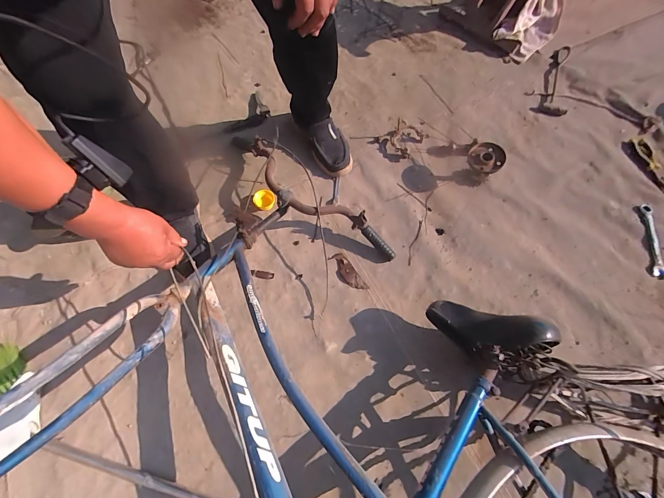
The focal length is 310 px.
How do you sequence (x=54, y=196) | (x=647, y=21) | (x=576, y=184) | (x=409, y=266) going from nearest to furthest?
(x=54, y=196) → (x=409, y=266) → (x=576, y=184) → (x=647, y=21)

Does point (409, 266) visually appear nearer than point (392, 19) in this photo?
Yes

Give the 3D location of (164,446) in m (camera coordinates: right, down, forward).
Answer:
(-0.332, 0.393, 0.615)

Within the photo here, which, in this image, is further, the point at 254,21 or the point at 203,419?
the point at 254,21

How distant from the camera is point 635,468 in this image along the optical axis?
58.1 centimetres

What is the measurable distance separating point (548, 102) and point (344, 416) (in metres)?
1.060

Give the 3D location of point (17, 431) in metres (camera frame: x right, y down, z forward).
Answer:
(-0.599, 0.347, 0.589)

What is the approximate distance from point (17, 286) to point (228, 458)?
64.9 centimetres

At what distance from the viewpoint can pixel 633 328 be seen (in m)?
0.665

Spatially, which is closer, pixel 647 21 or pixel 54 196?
pixel 54 196

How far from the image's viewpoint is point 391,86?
3.246 feet

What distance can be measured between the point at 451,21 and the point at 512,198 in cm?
71.6

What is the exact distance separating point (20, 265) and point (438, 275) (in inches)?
40.21

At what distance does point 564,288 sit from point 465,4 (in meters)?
1.064

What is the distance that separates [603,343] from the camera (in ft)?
2.235

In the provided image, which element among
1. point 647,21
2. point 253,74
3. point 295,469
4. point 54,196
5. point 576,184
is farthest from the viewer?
point 647,21

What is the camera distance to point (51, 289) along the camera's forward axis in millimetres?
746

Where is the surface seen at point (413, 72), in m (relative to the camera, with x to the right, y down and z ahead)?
(0.267, -0.574, 1.010)

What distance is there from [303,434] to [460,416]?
0.304 m

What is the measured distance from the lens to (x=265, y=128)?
0.898 m

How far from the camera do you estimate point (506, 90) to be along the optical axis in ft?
3.213

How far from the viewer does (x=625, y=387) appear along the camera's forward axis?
1.671ft

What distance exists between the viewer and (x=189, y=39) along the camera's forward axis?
1047 mm
